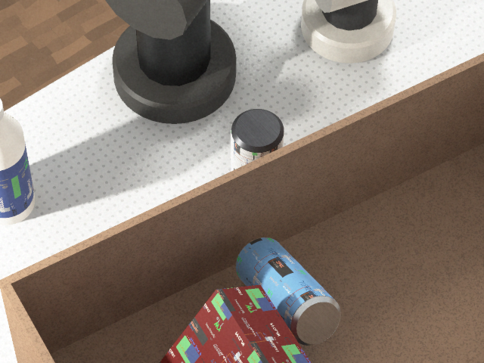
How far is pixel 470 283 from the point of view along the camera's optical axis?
67.40 inches

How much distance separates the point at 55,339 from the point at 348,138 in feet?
1.16

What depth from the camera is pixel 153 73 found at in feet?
5.89

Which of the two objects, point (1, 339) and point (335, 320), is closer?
point (335, 320)

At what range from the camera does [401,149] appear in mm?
1715

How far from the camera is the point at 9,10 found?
2.77 metres

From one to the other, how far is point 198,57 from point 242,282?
0.25m

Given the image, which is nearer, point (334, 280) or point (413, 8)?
point (334, 280)

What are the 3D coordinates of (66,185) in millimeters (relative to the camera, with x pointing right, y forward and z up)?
(-189, 1775, -4)

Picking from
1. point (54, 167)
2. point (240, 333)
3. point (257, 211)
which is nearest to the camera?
point (240, 333)

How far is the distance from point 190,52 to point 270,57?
0.14 metres

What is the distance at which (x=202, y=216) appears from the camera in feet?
5.27

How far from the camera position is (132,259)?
1600 mm

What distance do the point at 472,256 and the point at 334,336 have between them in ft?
0.57

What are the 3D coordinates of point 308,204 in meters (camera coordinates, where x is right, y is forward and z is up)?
(0.069, 1.704, -0.024)

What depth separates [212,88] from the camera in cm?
180.3

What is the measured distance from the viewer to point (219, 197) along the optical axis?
159.5 cm
